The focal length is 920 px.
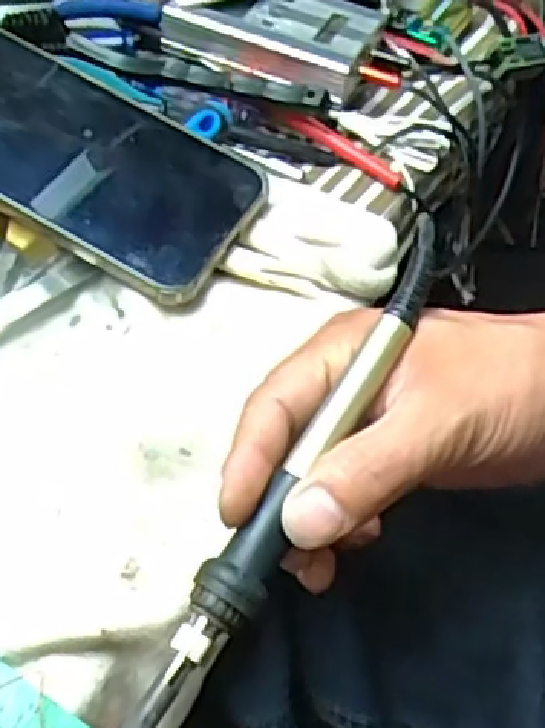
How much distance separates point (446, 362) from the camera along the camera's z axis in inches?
12.08

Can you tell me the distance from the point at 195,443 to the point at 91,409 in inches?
1.67

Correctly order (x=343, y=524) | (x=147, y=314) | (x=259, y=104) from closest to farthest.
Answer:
1. (x=343, y=524)
2. (x=147, y=314)
3. (x=259, y=104)

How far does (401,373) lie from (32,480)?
0.138 meters

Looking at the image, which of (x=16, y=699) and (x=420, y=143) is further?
(x=420, y=143)

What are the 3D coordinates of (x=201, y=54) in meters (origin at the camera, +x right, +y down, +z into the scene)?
(-0.036, -0.157, 0.471)

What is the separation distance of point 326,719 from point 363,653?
0.115ft

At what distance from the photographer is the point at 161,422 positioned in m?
0.347

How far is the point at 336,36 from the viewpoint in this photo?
465 mm

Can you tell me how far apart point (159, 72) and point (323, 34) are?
0.277 ft

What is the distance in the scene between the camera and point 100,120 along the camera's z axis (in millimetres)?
390

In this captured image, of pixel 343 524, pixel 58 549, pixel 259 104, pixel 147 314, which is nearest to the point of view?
pixel 343 524

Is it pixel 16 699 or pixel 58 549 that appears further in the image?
pixel 58 549

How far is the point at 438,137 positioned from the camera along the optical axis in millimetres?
473

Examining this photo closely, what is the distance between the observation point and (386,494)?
0.281 meters

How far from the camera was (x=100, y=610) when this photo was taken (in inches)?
12.02

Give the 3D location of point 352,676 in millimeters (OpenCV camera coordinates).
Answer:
(33, 129, 376)

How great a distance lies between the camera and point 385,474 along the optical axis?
28.1cm

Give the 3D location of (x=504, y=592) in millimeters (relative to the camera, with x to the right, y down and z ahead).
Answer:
(94, 93, 373)

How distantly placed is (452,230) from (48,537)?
0.323 meters

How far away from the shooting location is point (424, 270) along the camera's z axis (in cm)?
31.9

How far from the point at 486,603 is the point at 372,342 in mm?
131
